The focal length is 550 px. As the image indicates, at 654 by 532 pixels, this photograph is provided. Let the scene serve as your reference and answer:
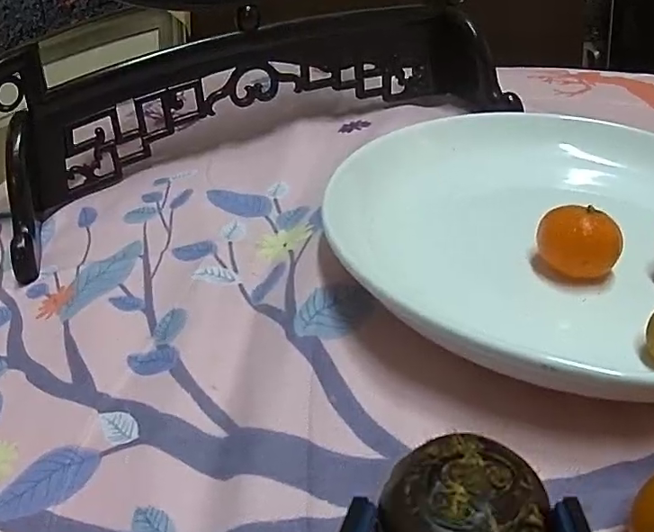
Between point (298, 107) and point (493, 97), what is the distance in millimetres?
166

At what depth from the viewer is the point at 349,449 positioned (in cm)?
17.7

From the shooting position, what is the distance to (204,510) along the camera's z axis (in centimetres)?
16.5

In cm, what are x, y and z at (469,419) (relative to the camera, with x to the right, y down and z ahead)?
(4.9, 5.3, 18.1)

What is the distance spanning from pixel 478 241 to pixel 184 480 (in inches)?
6.95

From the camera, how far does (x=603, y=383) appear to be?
0.475ft

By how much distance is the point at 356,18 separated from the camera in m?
0.412

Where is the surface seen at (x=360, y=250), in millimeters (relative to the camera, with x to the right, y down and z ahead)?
(14, -6, 230)

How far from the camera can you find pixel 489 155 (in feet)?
1.097

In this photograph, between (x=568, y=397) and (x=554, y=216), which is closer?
(x=568, y=397)

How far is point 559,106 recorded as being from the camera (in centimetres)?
46.4

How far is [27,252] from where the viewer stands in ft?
1.043

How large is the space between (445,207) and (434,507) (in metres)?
0.214

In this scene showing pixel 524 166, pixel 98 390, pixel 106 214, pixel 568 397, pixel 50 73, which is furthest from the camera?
pixel 50 73

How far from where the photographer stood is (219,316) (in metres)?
0.249

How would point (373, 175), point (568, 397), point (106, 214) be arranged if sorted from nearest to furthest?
point (568, 397), point (373, 175), point (106, 214)

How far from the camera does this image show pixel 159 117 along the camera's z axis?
39.4cm

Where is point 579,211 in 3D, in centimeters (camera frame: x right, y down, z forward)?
(10.9, -2.7, 22.4)

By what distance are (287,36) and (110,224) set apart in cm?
18.6

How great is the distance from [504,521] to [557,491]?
6.8 cm

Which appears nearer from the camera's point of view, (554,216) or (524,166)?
(554,216)

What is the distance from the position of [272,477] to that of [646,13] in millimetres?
1160

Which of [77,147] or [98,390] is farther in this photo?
[77,147]
